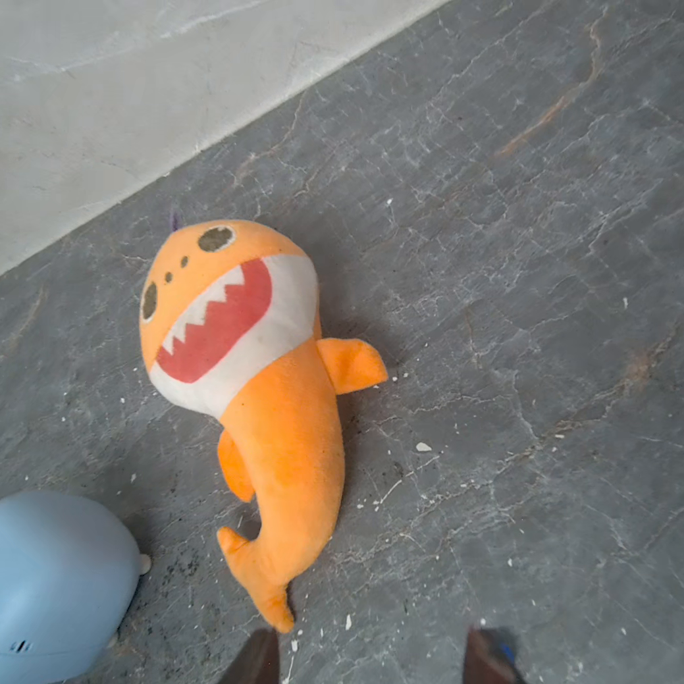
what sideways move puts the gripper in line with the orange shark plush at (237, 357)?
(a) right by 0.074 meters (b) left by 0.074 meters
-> (b)
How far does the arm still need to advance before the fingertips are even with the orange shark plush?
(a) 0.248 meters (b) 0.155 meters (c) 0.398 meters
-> (b)
